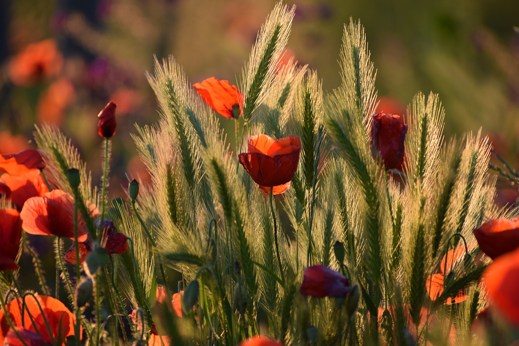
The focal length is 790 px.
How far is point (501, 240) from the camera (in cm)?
58.7
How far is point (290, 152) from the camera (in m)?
0.660
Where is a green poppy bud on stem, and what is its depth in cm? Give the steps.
Pixel: (190, 295)
Edges: (185, 312), (196, 280)
Size in the image = √((196 − 185)² + (312 − 280)²) = 34 px
Real size ≈ 2.6 cm
Depth = focal length × real size / size in the image = 790 × 2.6 / 34 = 60.4 cm
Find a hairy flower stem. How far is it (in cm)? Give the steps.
Pixel: (104, 189)
Edges: (99, 242), (107, 138)
Size in the image = √((107 − 99)² + (242 − 138)²) = 104 px
Real size ≈ 8.9 cm
Depth = focal length × real size / size in the image = 790 × 8.9 / 104 = 67.6 cm
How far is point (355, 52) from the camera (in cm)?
71.7
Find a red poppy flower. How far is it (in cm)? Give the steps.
Pixel: (53, 215)
Edges: (21, 211), (97, 214)
Size in the image = √((97 − 21)² + (214 − 211)²) = 76 px
Real size ≈ 6.7 cm
Depth = focal length × real size / size in the image = 790 × 6.7 / 76 = 69.6 cm
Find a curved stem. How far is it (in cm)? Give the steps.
Pixel: (276, 234)
Edges: (271, 188), (283, 282)
Size in the image = √((283 − 271)² + (282 − 188)²) = 95 px
Real size ≈ 8.6 cm
Depth = focal length × real size / size in the image = 790 × 8.6 / 95 = 71.5 cm
